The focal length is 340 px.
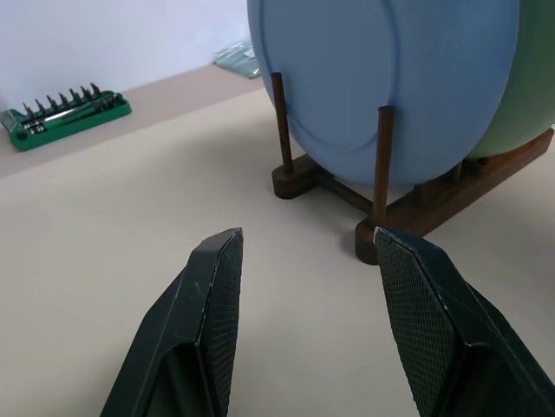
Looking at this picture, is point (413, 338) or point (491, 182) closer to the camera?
point (413, 338)

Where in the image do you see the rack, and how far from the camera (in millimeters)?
[416,204], 229 millimeters

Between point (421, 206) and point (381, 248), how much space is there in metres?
0.143

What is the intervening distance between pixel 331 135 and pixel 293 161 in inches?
2.84

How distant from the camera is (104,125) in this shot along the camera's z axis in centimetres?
46.9

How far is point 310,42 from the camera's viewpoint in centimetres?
20.0

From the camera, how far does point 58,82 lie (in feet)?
1.710

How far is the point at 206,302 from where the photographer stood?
2.58 inches

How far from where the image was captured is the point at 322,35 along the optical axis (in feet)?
0.619

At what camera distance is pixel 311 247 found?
0.756ft

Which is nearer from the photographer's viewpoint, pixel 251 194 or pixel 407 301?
pixel 407 301

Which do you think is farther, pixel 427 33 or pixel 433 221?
pixel 433 221

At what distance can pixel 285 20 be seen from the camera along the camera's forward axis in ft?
0.685

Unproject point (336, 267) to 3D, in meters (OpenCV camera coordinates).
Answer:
(0.036, 0.036, 0.214)

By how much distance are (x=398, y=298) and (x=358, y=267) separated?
0.128 metres

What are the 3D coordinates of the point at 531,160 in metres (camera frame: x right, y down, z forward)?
(0.209, -0.040, 0.279)

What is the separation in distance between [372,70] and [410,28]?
29mm

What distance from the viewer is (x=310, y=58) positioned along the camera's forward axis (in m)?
0.207
